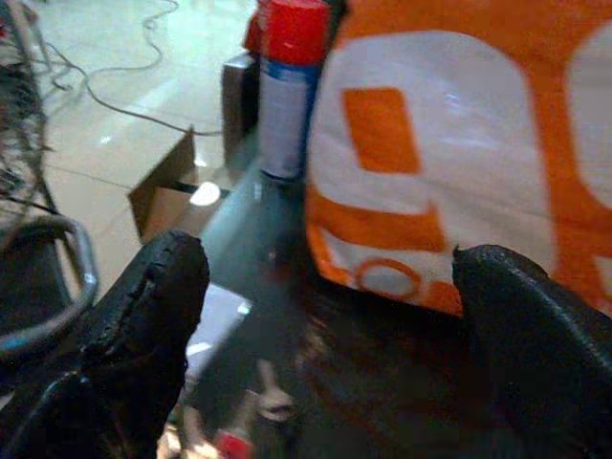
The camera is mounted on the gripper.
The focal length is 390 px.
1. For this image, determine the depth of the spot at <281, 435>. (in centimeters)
~25.1 cm.
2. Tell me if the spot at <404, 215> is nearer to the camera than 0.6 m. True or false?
True.
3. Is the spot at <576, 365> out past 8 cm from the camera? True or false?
False.
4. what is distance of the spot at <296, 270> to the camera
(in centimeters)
~35.9 cm.
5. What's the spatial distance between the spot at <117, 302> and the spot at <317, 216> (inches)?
~10.3 in.
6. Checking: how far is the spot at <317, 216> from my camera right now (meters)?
~0.324 m.
